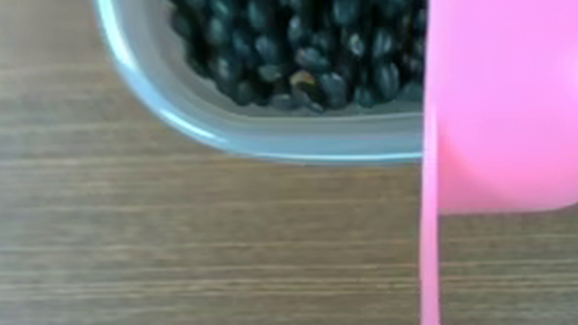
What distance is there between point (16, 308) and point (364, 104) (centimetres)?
15.0 centimetres
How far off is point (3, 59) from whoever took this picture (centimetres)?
27.2 centimetres
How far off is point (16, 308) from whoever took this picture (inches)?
11.1 inches
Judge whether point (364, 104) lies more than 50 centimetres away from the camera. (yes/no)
No
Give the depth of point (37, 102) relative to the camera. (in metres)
0.273 metres
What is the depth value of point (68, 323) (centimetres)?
28.1 centimetres
